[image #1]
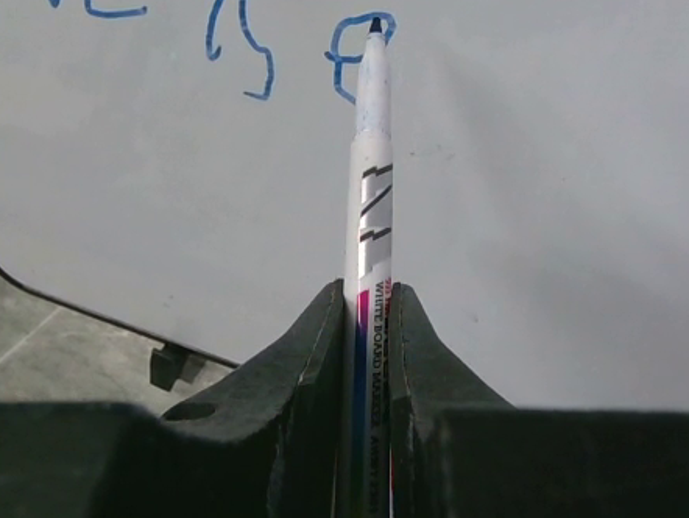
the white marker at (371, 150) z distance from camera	5.2 in
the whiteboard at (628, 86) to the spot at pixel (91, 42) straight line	7.6 in
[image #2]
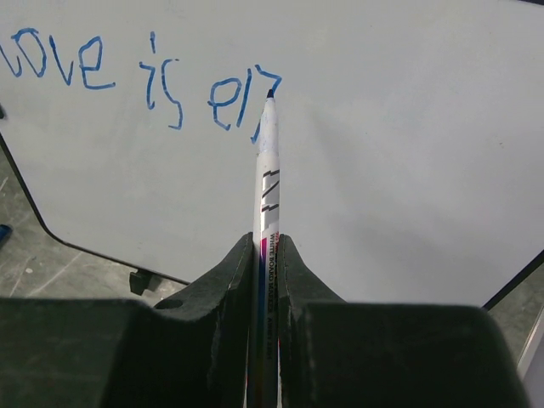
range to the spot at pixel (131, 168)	10.5 in
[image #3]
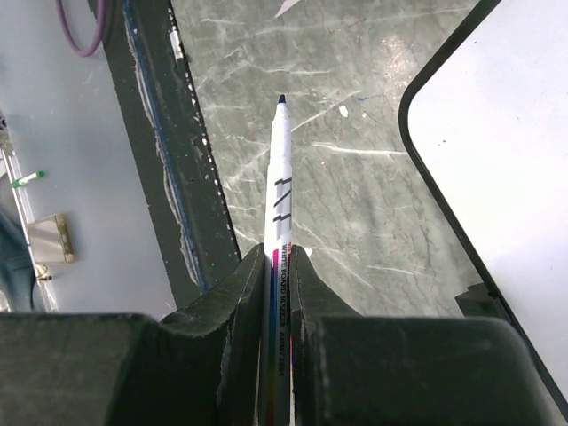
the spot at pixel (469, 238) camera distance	6.7 in
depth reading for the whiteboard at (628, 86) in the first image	6.9 in
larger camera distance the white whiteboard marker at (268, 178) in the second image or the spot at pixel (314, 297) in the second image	the white whiteboard marker at (268, 178) in the second image
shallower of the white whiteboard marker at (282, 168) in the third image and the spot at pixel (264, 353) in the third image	the spot at pixel (264, 353) in the third image
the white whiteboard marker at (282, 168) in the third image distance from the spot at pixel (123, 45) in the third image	12.7 in
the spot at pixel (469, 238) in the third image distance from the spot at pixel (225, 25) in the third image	9.5 in
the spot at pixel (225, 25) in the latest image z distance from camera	11.0 in
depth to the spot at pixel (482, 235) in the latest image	6.5 in
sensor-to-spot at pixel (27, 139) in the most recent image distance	22.5 in
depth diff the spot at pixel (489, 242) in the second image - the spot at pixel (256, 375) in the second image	4.9 in
